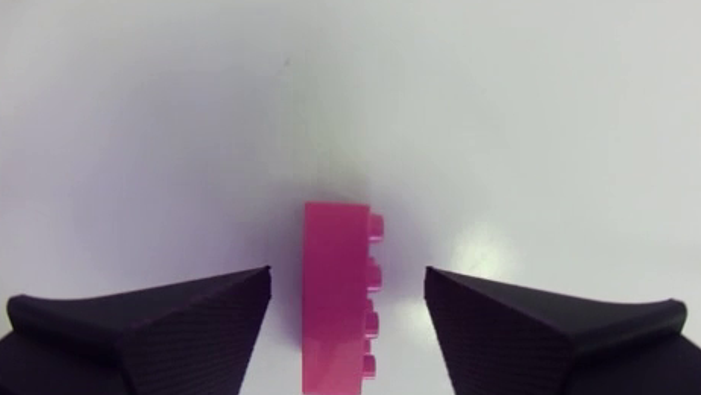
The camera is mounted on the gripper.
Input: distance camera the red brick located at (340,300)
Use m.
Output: 0.10
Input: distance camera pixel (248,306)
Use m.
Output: 0.10
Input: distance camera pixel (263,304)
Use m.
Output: 0.12
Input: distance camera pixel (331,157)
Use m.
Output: 0.13
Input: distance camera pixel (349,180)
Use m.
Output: 0.13
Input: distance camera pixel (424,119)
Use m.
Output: 0.13
